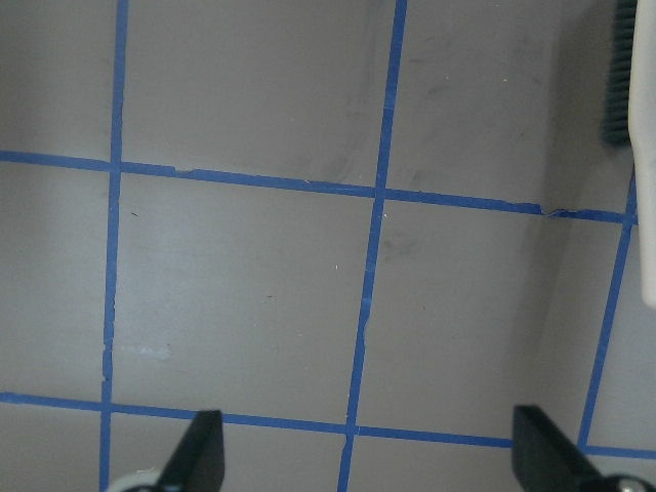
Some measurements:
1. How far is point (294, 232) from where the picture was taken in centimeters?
44.5cm
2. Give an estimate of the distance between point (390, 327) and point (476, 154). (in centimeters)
18.1cm
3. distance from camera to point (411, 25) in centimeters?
41.6cm
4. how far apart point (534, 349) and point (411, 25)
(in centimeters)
32.5cm
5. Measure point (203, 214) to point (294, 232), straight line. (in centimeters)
8.6cm
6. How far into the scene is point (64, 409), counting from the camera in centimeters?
47.2cm
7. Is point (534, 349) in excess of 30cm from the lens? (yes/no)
Yes
